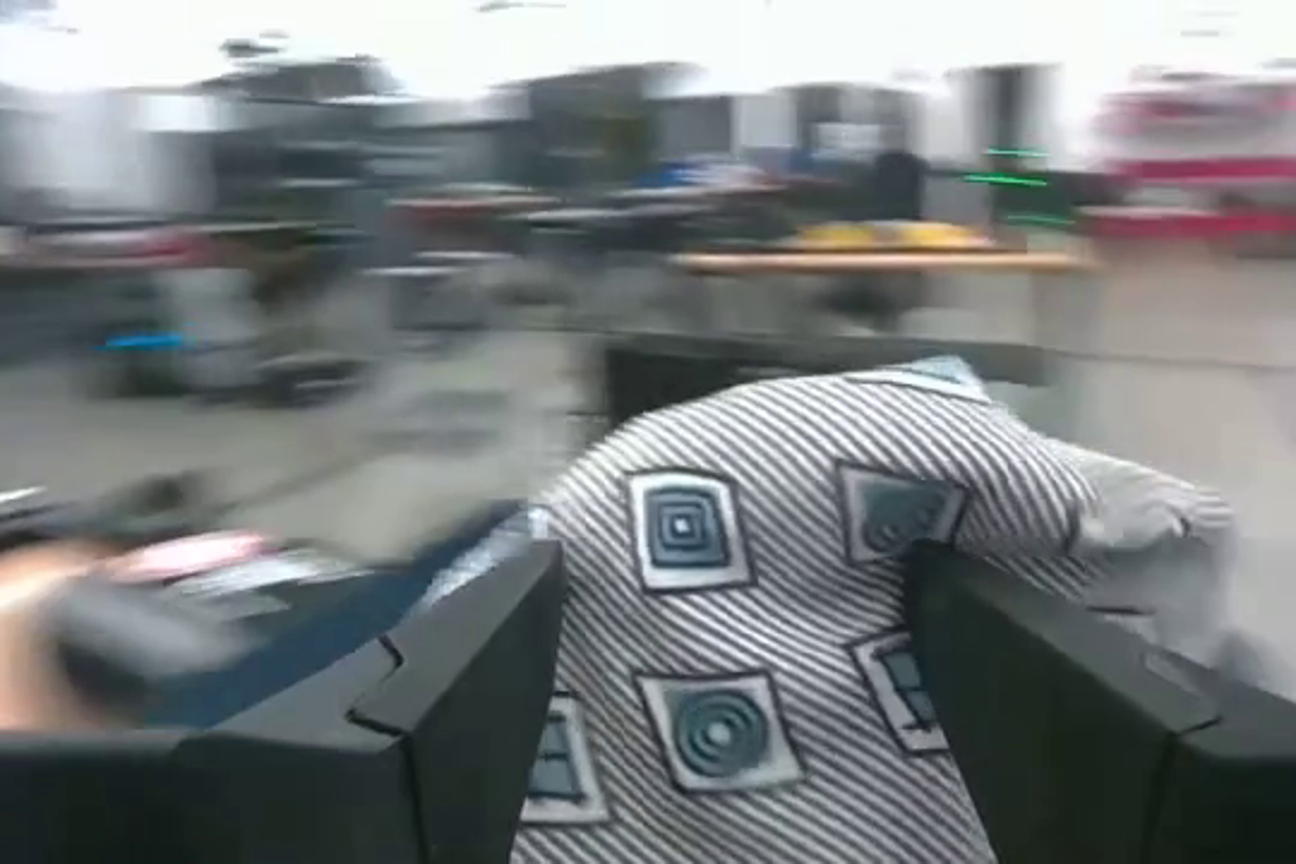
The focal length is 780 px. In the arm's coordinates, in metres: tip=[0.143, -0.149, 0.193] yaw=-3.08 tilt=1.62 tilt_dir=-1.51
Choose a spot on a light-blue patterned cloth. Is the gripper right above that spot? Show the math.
Light-blue patterned cloth: pixel (754, 627)
Spot straight below the gripper: (751, 569)
Error right in the picture ≈ 0.000 m
Error up in the picture ≈ -0.005 m
Picture right, in the arm's axes = (cos(yaw), sin(yaw)) = (cos(-3.08), sin(-3.08)) = (-0.998, -0.062)
Picture up, in the arm's axes = (-sin(yaw), cos(yaw)) = (0.062, -0.998)
Move = error right * picture right + error up * picture up = 0.000 * (-0.998, -0.062) + (-0.005) * (0.062, -0.998) = (0.000, 0.005) m
Goal = tip + move = (0.143, -0.149) + (0.000, 0.005) = (0.143, -0.144) m
Distance to move = sqrt(0.000^2 + 0.005^2) = 0.005 m
Lined up (within 0.02 m)? 0.005 < 0.02, so yes
